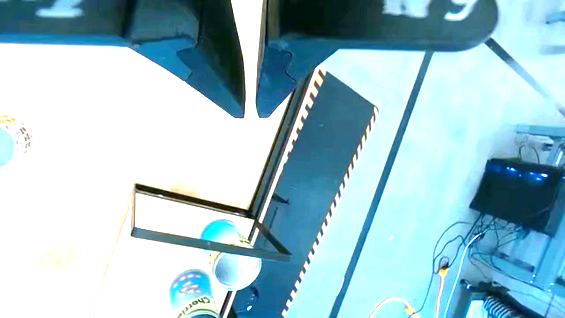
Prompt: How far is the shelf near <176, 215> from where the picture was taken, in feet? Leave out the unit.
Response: 1.5

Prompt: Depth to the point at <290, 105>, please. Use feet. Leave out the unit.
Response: 1.8

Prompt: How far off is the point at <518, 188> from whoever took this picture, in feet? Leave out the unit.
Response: 7.3

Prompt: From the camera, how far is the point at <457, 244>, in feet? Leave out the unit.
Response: 8.0

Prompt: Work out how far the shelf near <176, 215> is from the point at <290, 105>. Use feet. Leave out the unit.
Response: 0.9

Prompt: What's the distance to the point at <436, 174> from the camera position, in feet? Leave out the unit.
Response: 7.0

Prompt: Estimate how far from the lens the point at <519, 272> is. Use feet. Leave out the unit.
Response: 7.5

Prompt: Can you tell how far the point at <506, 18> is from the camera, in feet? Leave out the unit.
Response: 7.0

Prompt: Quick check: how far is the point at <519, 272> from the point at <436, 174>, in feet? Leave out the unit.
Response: 3.7

